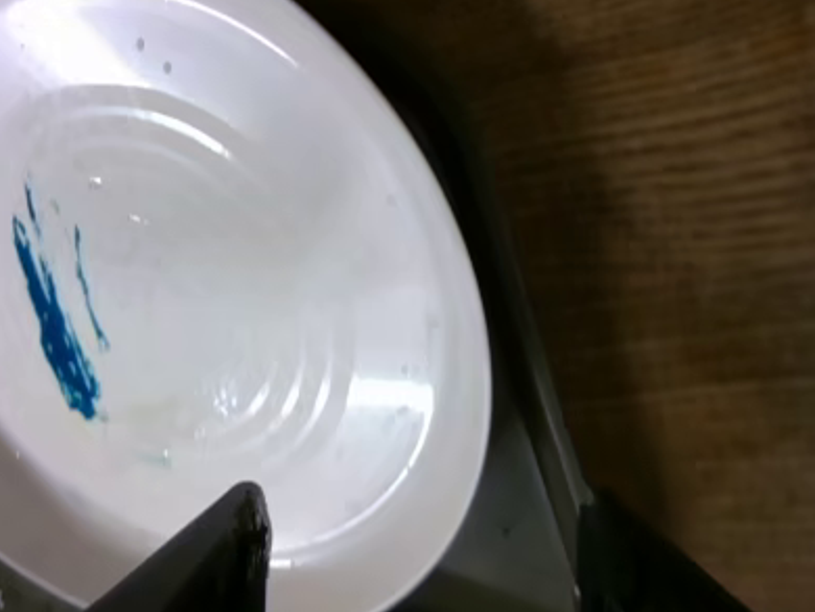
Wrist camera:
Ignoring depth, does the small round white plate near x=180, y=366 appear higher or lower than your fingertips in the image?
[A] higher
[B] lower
A
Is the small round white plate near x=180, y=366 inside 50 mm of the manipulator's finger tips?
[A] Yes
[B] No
B
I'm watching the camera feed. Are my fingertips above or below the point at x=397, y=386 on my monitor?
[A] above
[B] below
B
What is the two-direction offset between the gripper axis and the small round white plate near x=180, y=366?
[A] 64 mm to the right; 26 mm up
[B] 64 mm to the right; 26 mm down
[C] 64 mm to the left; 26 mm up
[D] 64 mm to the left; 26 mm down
D
